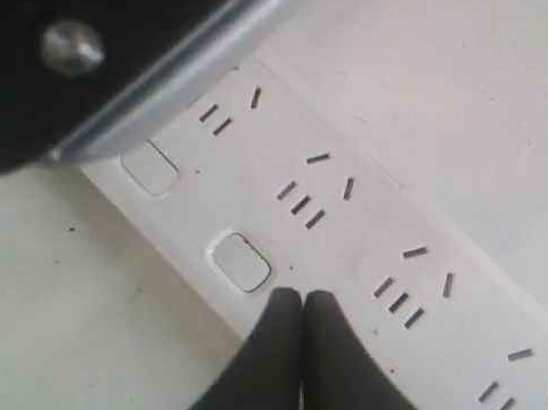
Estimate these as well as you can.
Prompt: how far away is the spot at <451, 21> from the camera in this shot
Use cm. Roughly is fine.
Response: 21 cm.

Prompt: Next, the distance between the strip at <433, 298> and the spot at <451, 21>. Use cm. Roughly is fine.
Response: 11 cm.

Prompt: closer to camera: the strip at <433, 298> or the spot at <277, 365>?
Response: The spot at <277, 365>.

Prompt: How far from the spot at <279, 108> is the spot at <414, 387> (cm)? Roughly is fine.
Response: 10 cm.

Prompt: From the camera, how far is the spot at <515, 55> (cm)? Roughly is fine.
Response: 21 cm.

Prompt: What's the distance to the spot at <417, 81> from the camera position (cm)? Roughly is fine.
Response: 21 cm.

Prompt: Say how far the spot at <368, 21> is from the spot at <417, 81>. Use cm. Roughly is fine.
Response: 3 cm.

